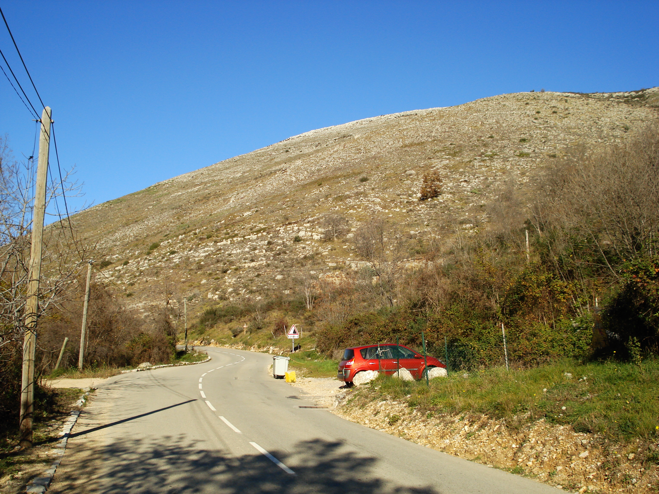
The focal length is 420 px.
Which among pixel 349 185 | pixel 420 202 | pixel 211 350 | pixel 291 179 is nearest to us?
pixel 211 350

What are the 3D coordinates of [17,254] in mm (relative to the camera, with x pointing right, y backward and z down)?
(-6203, -8258, 151)

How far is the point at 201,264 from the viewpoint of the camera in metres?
50.9

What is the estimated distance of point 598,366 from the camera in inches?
347

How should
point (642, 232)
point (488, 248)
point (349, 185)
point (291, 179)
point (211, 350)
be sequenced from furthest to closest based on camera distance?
point (291, 179) → point (349, 185) → point (211, 350) → point (488, 248) → point (642, 232)

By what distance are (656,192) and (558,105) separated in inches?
2570

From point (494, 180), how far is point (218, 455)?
46005 millimetres

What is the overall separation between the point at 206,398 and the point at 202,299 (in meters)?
35.8

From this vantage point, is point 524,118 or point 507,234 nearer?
point 507,234

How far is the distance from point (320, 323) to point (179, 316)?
22927mm

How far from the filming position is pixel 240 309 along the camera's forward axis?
146 ft

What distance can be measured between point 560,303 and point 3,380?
16.8m

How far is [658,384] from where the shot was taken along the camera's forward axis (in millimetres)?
6715

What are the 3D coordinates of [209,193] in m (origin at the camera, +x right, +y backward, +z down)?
(-22.45, -77.75, -10.05)

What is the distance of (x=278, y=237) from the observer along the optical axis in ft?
165

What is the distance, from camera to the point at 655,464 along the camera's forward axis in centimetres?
519

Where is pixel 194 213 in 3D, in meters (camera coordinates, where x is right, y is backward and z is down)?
(-22.21, -68.38, -5.56)

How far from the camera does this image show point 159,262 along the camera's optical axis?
5278 cm

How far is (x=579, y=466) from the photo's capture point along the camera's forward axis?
5895 millimetres

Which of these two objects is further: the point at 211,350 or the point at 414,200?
the point at 414,200

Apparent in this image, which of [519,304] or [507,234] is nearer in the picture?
[519,304]

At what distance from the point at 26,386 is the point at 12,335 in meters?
1.05

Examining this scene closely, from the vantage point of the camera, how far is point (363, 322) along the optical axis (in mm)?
24578
